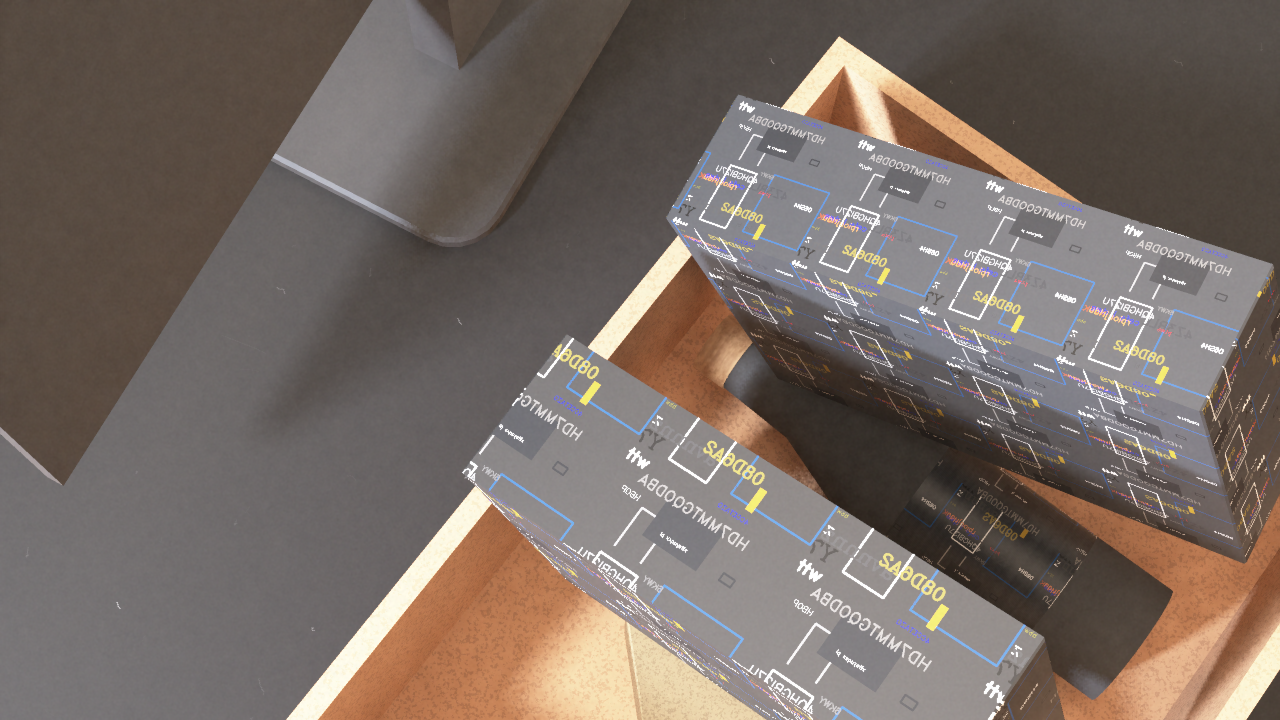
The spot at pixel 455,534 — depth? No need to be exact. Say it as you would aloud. Eight hundred twenty-four millimetres
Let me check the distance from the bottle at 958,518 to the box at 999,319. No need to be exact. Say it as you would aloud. One hundred eighty-three millimetres
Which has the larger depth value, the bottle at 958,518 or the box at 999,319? The bottle
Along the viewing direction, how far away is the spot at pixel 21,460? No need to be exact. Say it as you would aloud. Nine hundred fifty-three millimetres
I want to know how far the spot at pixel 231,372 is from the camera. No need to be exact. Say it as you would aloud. Nine hundred sixty-seven millimetres
